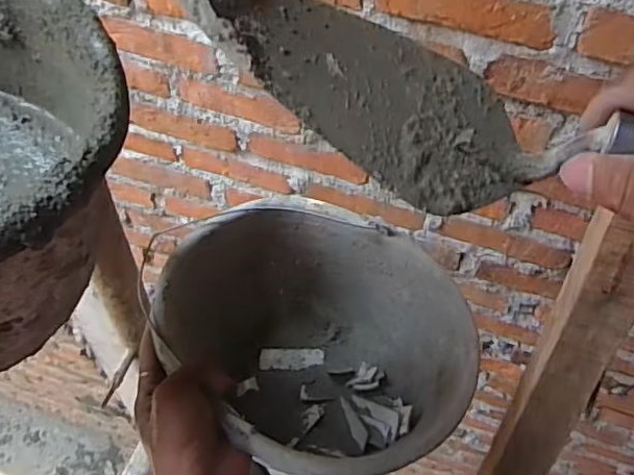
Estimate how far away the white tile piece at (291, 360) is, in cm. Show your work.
Edge pixels: (259, 359), (324, 359)
Actual span ≈ 6.6 cm
Span in the image = 324 - 259 = 65 px
Focal length ≈ 600 px
Depth = focal length × actual span / span in the image = 600 × 6.6 / 65 = 60.9 cm
